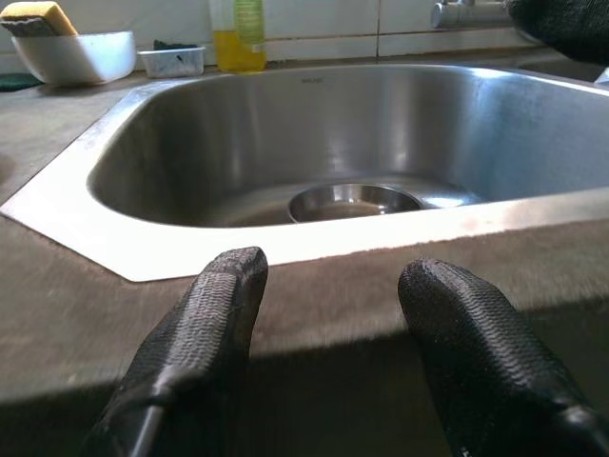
So how far away from us is pixel (119, 356) in this picture? Answer in a sentence.
Answer: From the look of it, pixel (119, 356) is 9.2 cm from the camera.
Looking at this photo, what's the depth of pixel (279, 356)? Tell me briefly.
Answer: Looking through the camera, pixel (279, 356) is about 9.3 cm away.
How far back from the lens is pixel (209, 270)? Tell me briefly.
Answer: Pixel (209, 270) has a depth from the camera of 8.9 cm.
